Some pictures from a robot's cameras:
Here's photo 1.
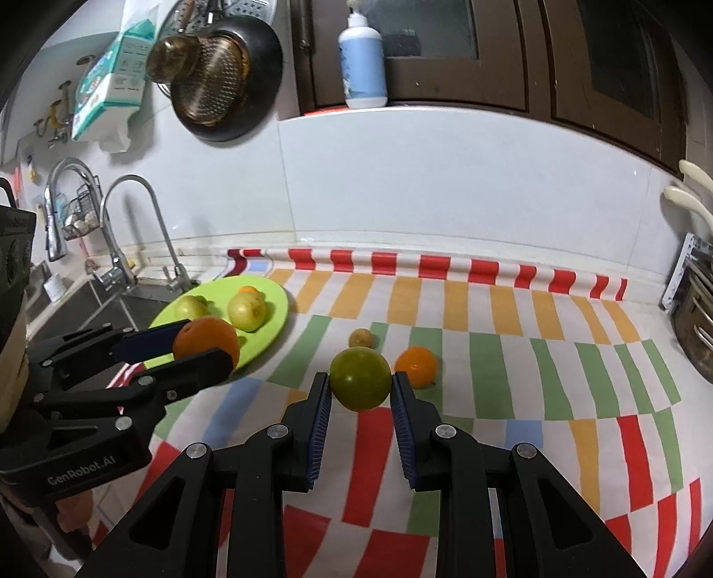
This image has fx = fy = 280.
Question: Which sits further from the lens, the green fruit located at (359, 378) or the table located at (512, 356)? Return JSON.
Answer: {"result": "table"}

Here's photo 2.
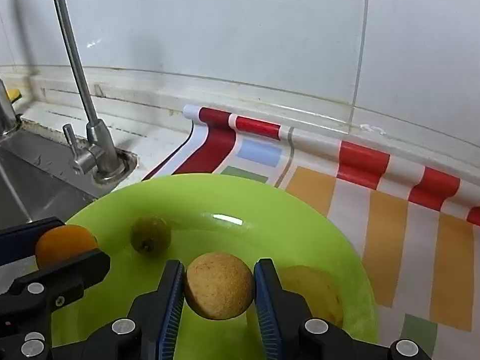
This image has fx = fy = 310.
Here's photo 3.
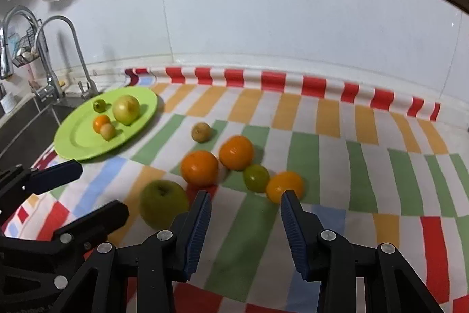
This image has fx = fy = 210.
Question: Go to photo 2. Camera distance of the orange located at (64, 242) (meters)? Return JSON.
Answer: {"result_m": 0.142}

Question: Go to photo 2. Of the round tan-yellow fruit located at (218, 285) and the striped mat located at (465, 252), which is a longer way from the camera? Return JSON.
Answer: {"result": "striped mat"}

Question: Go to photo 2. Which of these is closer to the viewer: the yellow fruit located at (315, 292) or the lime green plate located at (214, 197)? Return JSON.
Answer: {"result": "yellow fruit"}

